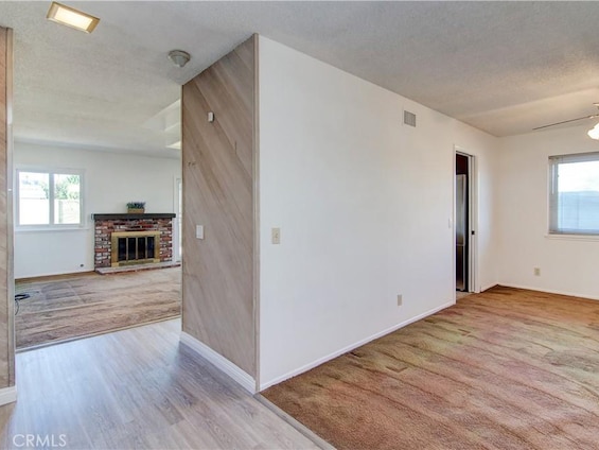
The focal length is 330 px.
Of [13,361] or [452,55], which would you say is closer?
[13,361]

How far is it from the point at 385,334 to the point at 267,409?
168 centimetres

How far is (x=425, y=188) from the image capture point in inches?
158

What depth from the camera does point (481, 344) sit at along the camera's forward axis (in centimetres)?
324

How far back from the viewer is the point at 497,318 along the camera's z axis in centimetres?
399

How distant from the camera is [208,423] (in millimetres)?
2035

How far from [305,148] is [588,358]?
3.04 meters

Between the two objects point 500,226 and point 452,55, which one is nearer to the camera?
point 452,55

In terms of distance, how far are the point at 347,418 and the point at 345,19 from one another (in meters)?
2.51

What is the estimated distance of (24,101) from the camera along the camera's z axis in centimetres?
369

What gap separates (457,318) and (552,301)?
1.84 m

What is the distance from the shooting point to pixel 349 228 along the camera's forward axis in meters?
3.05

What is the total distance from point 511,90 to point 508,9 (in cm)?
164

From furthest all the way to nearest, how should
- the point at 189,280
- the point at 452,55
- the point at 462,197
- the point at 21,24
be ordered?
the point at 462,197
the point at 189,280
the point at 452,55
the point at 21,24

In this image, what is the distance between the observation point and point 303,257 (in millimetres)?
2673

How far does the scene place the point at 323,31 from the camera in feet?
7.45

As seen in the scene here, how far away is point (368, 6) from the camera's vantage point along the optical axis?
200 centimetres

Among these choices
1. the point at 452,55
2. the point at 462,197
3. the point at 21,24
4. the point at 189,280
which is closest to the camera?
the point at 21,24

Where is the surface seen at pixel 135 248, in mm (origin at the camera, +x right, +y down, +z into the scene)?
(-3669, 533, 7396)

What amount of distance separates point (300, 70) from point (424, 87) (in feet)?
4.72

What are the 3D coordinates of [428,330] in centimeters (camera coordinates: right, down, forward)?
(138, 113, 360)

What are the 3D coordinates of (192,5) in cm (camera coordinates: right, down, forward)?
(-63, -130, 197)

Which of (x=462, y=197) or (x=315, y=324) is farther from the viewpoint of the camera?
(x=462, y=197)
